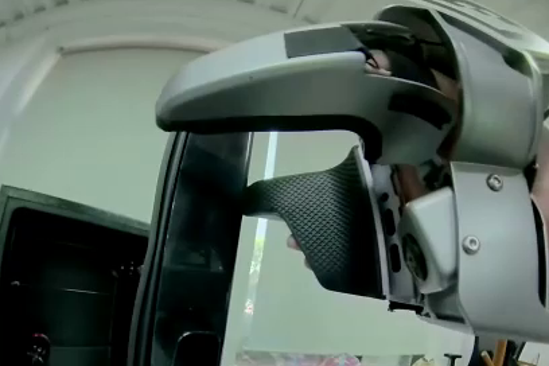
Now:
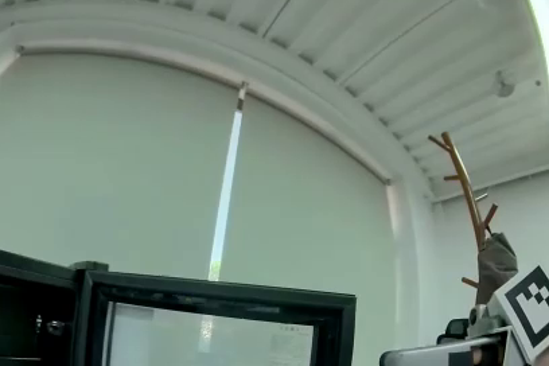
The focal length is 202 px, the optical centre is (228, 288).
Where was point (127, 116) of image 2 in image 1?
hidden
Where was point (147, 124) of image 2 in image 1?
hidden
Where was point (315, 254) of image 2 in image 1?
hidden
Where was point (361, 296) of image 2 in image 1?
hidden
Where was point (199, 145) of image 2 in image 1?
hidden
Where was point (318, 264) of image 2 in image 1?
hidden
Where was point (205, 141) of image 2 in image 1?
hidden
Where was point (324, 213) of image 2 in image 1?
hidden
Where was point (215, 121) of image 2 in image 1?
hidden
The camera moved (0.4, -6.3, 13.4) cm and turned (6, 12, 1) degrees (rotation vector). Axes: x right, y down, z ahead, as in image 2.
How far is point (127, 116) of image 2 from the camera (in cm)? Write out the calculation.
In image 1: hidden, so can't triangulate
Estimated depth ≈ 82.7 cm
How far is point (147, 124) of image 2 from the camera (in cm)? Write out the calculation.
In image 1: hidden, so can't triangulate
Estimated depth ≈ 86.8 cm
